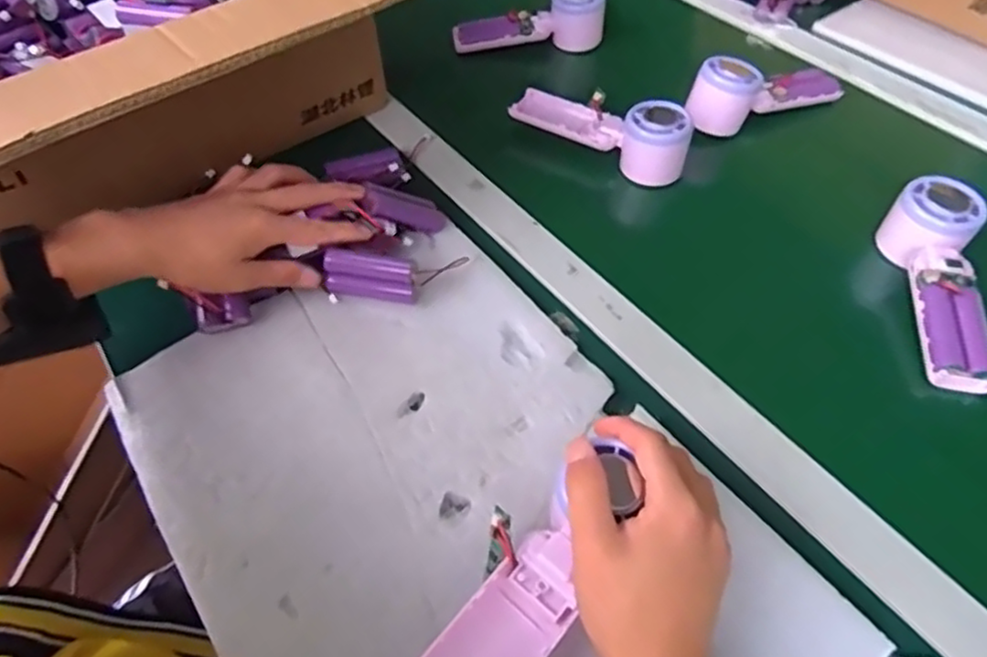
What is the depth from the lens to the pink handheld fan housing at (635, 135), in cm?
61.5
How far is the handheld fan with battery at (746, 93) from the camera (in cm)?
64.9
